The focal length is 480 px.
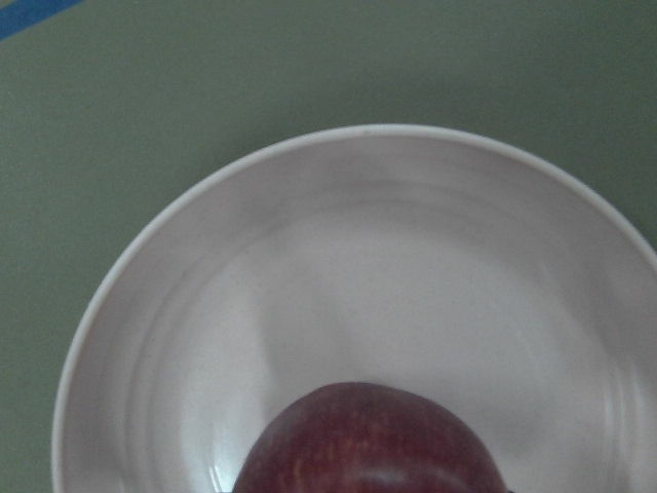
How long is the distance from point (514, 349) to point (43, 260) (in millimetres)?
167

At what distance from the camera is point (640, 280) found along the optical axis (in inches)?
5.59

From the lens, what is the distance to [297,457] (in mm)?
134

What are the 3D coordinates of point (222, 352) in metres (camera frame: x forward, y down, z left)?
(0.162, 0.036, 0.036)

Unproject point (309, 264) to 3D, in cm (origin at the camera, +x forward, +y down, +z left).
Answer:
(16.0, 0.5, 0.6)

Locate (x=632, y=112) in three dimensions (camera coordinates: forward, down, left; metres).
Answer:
(0.162, -0.047, -0.104)

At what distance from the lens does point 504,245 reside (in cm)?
15.5

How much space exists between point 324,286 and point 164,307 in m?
0.053

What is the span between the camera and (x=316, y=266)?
16.1 centimetres

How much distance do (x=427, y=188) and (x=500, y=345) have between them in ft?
0.194

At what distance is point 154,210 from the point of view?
0.168 metres

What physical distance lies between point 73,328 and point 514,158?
0.158 meters

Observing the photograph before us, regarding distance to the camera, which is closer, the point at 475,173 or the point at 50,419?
the point at 475,173

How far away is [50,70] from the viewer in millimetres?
166

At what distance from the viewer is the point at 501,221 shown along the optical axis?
0.500ft

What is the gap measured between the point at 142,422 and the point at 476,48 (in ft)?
0.557

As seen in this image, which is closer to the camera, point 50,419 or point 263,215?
point 263,215

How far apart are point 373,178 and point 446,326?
0.056 meters

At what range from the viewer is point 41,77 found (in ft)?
0.545

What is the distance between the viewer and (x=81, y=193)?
168 mm
